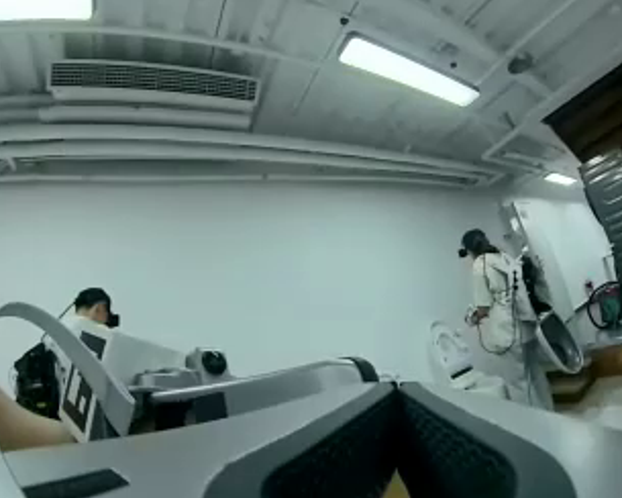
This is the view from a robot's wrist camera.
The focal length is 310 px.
> Find the depth of the spot at pixel (417, 186). Measure in m. Answer in a sentence.
The estimated depth of the spot at pixel (417, 186) from the camera is 3.38 metres.
> Depth-wise, the spot at pixel (443, 52) or the spot at pixel (196, 184): which comes first? Answer in a sentence.
Between the spot at pixel (443, 52) and the spot at pixel (196, 184), the one more in the foreground is the spot at pixel (443, 52).
> Checking: how far is the spot at pixel (618, 260) from my camera right now? Measure in m. Answer in a sentence.
From the lens, the spot at pixel (618, 260) is about 1.91 metres away.
> Tell me if the spot at pixel (141, 250) is nearer to the camera than 1 metre.
No.
> Tell me the distance from the camera to the spot at pixel (582, 7). Measure in m. Answer in a sentence.
The depth of the spot at pixel (582, 7) is 1.39 metres.
> Report the depth value at the spot at pixel (264, 139). Measure in m. Answer in a sentence.
The estimated depth of the spot at pixel (264, 139) from the camera is 2.22 metres.
